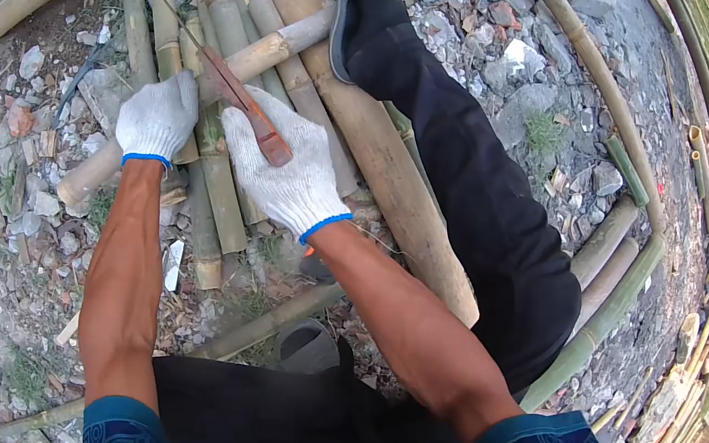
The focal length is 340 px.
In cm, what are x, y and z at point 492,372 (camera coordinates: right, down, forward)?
(12.6, 13.1, 25.7)

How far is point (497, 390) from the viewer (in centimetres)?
23.9

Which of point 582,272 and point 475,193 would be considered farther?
point 582,272

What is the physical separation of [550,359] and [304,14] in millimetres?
589

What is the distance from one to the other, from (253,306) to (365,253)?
1.105 ft

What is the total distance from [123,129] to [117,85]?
0.695 feet

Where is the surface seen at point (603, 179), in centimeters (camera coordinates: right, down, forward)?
(63.4, -8.9, 67.0)

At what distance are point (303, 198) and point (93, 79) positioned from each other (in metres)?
0.496

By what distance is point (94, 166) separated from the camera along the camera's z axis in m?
0.351

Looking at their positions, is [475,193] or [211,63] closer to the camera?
[211,63]

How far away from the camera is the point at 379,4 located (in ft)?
1.211

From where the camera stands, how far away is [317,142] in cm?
30.3

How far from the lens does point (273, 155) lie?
0.283 metres

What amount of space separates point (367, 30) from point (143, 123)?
30.9 centimetres

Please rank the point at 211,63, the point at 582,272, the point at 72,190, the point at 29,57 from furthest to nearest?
1. the point at 582,272
2. the point at 29,57
3. the point at 72,190
4. the point at 211,63

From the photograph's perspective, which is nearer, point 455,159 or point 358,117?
point 455,159

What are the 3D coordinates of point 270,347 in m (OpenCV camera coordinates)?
(-0.145, 0.230, 0.568)

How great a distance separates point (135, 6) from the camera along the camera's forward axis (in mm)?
425

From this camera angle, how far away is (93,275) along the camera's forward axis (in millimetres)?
239

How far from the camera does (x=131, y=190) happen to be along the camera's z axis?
0.302 m

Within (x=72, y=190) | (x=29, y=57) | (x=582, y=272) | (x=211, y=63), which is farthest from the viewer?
(x=582, y=272)

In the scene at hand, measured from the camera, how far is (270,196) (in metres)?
0.292

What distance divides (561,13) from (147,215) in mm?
921
